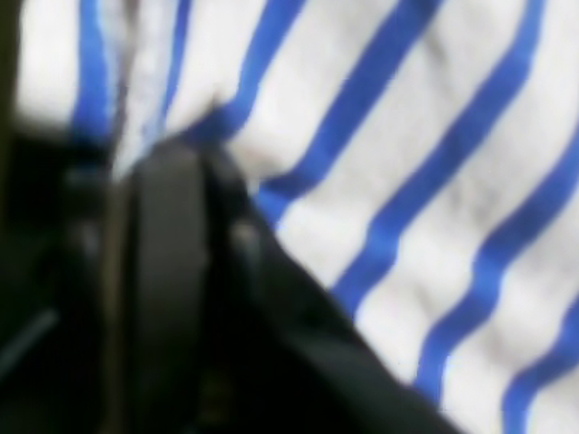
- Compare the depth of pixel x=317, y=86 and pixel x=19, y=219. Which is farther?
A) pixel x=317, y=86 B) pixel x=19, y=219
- A
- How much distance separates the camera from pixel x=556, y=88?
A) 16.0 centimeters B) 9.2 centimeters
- A
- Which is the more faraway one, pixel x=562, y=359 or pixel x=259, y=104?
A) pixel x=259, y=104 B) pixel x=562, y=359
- B
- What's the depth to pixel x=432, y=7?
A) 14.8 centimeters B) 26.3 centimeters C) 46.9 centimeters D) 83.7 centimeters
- A
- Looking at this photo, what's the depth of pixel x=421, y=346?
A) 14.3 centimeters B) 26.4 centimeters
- A
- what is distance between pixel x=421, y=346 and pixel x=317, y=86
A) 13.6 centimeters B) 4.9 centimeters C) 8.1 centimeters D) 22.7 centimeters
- B
